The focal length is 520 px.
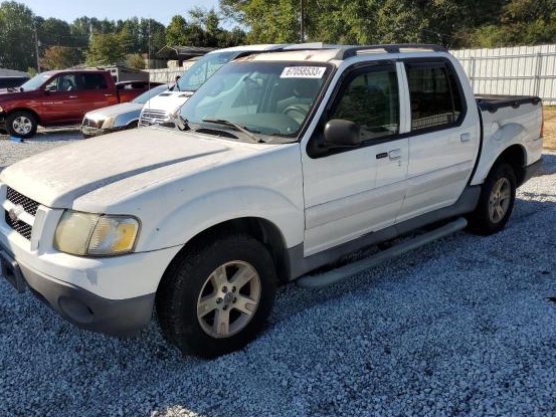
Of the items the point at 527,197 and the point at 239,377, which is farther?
the point at 527,197

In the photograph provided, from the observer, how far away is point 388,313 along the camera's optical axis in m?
3.87

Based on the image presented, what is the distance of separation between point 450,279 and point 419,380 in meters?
1.60

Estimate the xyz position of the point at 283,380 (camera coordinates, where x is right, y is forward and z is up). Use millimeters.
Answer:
(28, 3054, -997)

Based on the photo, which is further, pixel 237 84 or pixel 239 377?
pixel 237 84

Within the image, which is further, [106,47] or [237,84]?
[106,47]

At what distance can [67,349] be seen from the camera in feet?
11.2

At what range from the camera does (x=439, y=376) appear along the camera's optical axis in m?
3.10

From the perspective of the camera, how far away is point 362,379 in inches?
121

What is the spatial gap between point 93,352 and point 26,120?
1305cm

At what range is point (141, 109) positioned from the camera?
36.9ft

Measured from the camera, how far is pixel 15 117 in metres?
14.3

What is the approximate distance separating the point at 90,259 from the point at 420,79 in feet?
10.2

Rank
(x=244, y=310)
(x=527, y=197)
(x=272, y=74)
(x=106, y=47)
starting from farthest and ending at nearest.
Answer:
(x=106, y=47) → (x=527, y=197) → (x=272, y=74) → (x=244, y=310)

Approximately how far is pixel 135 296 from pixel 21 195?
1151 mm

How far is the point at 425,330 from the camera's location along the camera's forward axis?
3.62 meters

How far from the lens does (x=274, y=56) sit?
4.37m

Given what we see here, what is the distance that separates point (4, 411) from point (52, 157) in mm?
1720

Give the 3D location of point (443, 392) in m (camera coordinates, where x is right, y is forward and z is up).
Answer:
(0.92, 2.95, -1.02)

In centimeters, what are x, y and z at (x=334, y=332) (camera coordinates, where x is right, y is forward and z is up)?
(38, 359, -84)

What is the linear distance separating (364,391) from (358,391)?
3 cm

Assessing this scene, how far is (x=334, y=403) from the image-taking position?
2.86 metres

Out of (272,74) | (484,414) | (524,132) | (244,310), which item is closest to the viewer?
(484,414)
